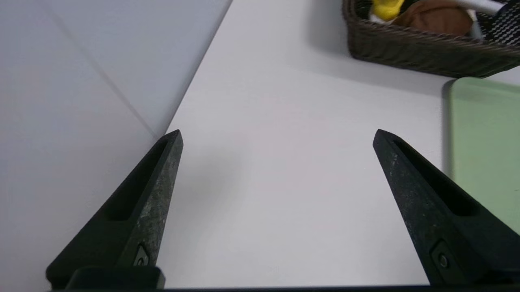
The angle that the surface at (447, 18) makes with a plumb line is 55°.
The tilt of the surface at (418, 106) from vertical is 90°.
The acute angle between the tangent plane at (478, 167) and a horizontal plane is 1°.
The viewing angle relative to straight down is 25°.
